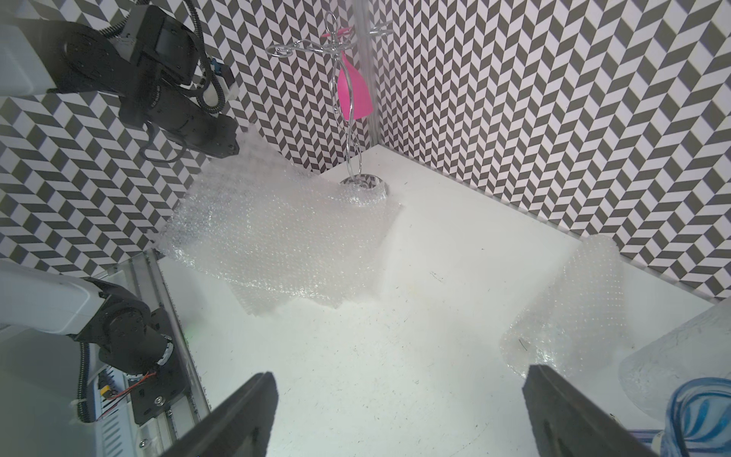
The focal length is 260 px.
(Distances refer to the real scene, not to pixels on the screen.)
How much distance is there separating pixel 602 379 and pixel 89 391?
2.509 ft

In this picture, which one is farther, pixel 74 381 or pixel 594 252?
pixel 594 252

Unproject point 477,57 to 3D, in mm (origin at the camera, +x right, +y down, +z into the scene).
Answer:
(217, -349, 538)

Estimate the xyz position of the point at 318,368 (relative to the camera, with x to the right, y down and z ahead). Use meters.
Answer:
(-0.088, 0.197, 0.403)

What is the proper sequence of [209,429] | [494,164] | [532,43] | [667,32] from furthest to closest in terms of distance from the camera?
[494,164] → [532,43] → [667,32] → [209,429]

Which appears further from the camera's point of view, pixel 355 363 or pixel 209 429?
pixel 355 363

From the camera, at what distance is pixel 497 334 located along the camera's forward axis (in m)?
0.417

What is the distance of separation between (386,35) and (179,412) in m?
0.854

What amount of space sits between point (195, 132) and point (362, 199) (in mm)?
412

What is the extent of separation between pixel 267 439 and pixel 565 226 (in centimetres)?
66.5

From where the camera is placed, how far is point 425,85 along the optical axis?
0.665 m

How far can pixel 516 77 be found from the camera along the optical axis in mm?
506

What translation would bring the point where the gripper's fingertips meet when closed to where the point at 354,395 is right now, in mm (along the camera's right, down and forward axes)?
(-35, 169, 281)

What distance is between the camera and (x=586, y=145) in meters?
0.474

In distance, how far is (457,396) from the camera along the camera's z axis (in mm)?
363

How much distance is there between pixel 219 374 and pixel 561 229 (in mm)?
723

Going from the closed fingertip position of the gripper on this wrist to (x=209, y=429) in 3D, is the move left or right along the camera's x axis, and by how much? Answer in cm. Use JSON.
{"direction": "left", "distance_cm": 4.7}

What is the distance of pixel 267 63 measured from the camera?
61.1cm

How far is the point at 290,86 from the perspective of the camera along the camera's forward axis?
0.669 meters

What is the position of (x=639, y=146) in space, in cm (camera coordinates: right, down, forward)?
(43.8, -13.8, 42.2)

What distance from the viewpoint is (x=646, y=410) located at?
12.83 inches

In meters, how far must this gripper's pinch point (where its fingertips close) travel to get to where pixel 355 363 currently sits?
0.341

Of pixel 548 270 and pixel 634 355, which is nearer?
pixel 634 355

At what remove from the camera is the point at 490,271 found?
509 mm

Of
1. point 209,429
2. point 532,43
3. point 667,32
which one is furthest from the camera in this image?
point 532,43

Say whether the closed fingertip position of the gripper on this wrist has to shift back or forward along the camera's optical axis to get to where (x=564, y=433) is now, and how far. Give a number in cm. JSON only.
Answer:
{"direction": "back", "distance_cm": 2.3}

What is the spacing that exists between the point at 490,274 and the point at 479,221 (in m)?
0.157
